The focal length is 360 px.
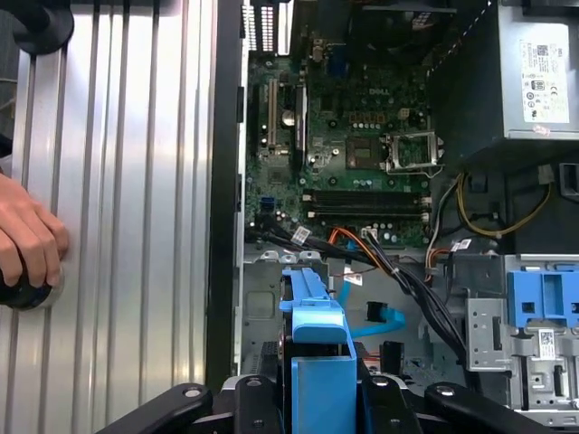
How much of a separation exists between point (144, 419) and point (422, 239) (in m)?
0.416

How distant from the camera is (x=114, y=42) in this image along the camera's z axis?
481 millimetres

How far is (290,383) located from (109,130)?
458mm

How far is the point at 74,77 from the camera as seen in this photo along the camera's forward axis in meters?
0.475

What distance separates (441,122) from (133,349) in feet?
1.566

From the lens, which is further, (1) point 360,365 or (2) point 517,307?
(2) point 517,307

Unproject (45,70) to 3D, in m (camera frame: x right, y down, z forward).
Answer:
(-0.323, -0.201, 0.474)

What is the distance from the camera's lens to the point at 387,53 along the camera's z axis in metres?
0.399

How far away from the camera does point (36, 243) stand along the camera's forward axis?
390 mm

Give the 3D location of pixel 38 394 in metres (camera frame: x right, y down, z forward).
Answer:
(-0.304, 0.212, 0.433)

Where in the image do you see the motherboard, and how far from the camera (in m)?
[354, 145], 0.457 m

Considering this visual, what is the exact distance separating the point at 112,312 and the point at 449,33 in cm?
51.4

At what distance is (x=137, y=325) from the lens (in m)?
0.447

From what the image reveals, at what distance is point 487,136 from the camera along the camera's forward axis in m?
0.346

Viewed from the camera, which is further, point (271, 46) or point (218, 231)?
point (271, 46)

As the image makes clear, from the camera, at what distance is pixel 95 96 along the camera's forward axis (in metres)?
0.473

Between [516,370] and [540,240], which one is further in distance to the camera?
[540,240]

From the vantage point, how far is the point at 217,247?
28.5 centimetres

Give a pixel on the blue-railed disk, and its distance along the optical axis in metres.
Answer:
(317,344), 0.118 metres
